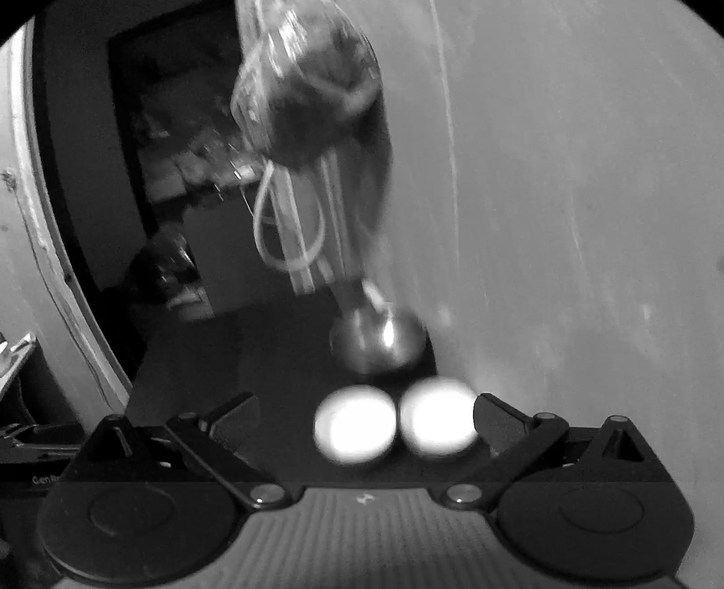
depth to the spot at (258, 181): 1.167m.
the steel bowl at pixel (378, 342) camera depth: 0.461m.
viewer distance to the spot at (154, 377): 0.495m.
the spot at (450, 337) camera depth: 0.371m.
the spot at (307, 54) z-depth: 0.288m.
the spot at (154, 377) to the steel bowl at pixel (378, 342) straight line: 0.395m.
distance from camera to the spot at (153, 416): 0.414m.
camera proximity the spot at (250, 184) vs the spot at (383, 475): The spot at (383, 475).
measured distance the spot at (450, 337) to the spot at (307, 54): 0.363m.
